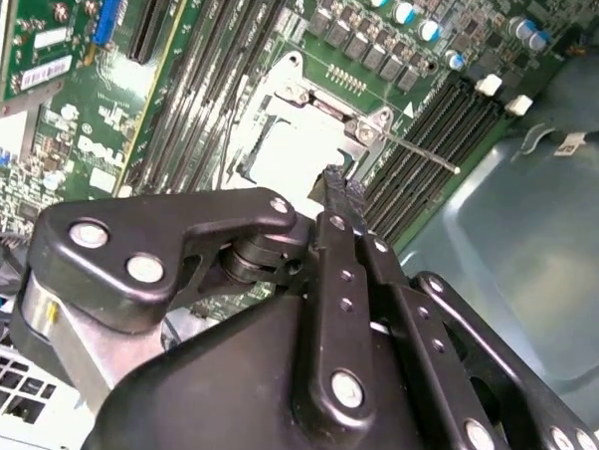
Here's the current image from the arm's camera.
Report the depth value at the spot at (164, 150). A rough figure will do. 0.22m.
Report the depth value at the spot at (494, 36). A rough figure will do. 0.19m.
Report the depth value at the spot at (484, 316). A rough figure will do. 0.18m.
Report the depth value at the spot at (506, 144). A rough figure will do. 0.21m.
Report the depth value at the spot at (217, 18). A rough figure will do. 0.18m.
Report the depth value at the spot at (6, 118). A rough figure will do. 0.21m.
